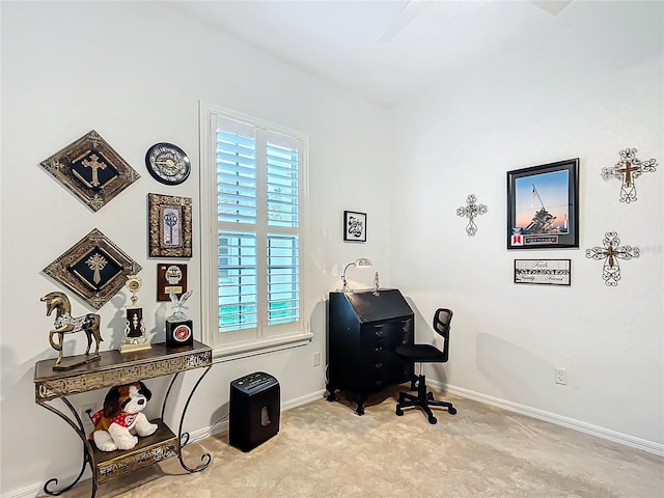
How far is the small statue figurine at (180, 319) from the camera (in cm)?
233.4
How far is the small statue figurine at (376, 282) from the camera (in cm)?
369.1
